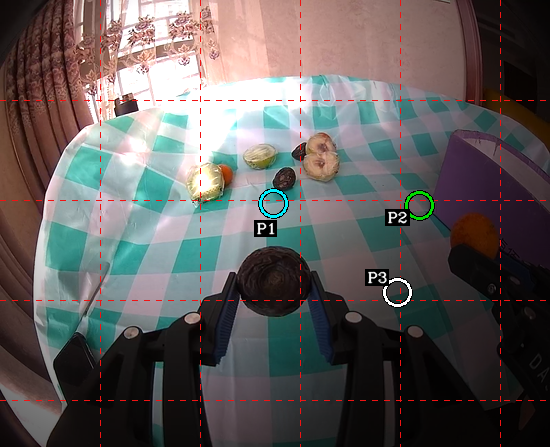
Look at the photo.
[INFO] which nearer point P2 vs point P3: point P3
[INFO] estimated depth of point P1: 11.8 inches
